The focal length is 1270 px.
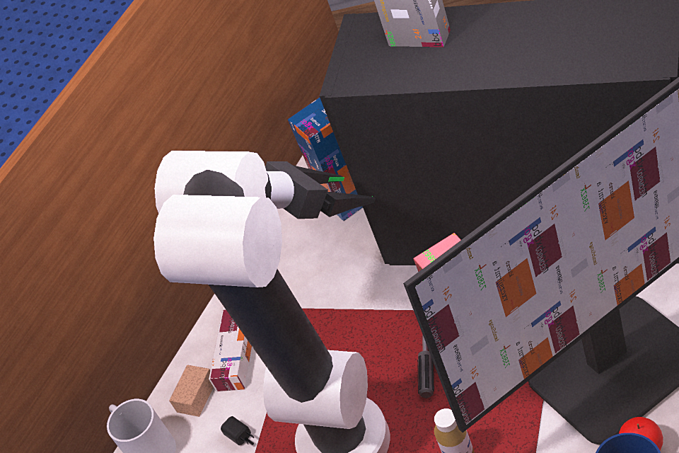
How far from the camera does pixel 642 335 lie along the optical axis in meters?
1.864

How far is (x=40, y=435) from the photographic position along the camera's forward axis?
200.3cm

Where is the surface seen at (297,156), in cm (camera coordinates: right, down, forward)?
(-8.3, -13.9, 251.1)

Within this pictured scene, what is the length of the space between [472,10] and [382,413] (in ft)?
2.008

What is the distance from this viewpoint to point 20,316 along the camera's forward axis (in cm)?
191.3

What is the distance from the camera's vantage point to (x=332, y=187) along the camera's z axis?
2.134 m

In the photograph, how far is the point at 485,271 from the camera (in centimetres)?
153.6

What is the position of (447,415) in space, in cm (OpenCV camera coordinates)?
(14.9, 26.1, 175.8)

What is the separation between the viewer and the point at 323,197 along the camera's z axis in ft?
5.840

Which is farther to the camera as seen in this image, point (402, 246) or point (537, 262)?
point (402, 246)

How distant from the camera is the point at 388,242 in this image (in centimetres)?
205.3

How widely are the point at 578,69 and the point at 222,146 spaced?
0.780 m

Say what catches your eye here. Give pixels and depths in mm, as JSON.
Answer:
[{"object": "screwdriver", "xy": [425, 372], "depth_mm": 1909}, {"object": "bottle", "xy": [450, 434], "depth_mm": 1758}]

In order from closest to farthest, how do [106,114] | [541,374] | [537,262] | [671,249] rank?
[537,262] < [671,249] < [541,374] < [106,114]

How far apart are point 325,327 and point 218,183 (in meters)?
0.534

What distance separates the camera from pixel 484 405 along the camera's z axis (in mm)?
1692

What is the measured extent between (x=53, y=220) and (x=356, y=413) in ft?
1.826

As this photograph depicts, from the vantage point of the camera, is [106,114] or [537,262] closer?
[537,262]
